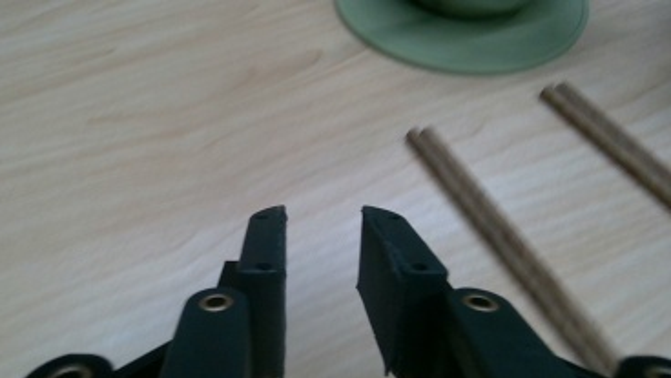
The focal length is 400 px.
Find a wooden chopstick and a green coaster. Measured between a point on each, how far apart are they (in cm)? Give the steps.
Wooden chopstick: at (533, 274), depth: about 15.9 cm
Green coaster: at (500, 44), depth: about 23.1 cm
Offset across the image: about 12.8 cm
Depth offset = 23.1 - 15.9 = 7.2 cm
Straight-line distance = sqrt(offset across the image^2 + depth offset^2) = sqrt(12.8^2 + 7.2^2) = 14.7 cm
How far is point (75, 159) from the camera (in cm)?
20.7
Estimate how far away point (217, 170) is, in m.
0.199
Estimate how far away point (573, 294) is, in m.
0.158
